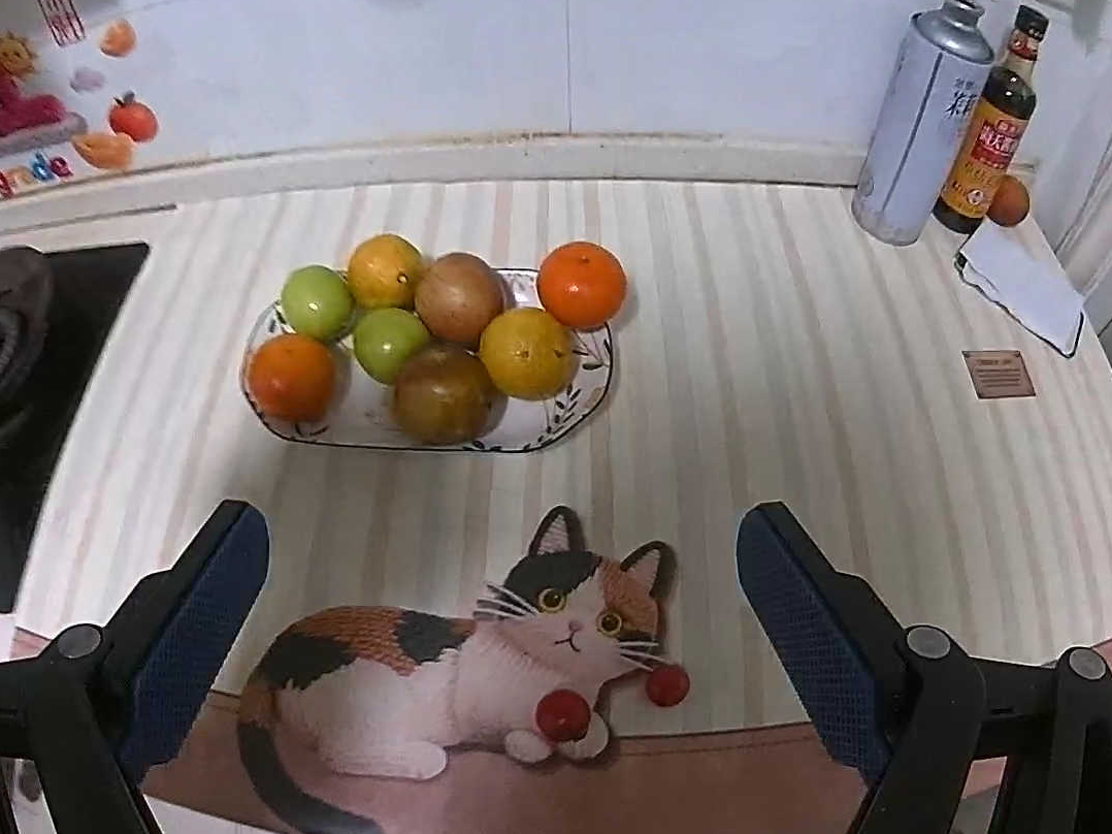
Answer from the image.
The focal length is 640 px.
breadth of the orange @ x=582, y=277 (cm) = 6.1
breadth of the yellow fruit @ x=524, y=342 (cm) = 6.2
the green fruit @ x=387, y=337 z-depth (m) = 0.437
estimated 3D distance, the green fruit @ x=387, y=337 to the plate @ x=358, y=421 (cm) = 6.6
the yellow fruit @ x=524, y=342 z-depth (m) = 0.412
